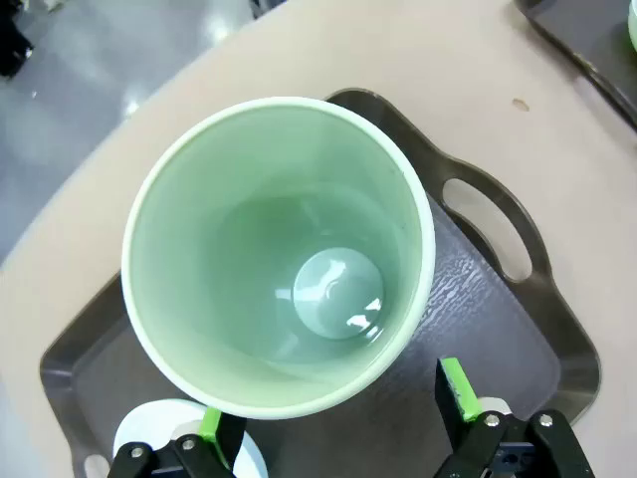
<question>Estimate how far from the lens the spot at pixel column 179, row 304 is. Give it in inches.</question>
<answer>About 4.1 in</answer>
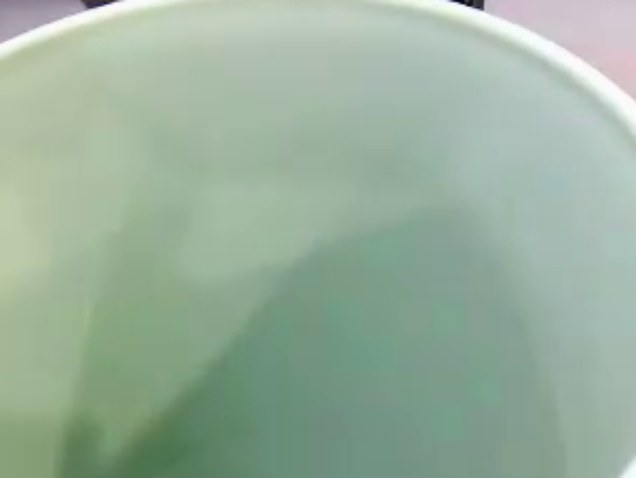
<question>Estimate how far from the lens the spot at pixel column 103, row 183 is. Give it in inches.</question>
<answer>About 4.6 in</answer>
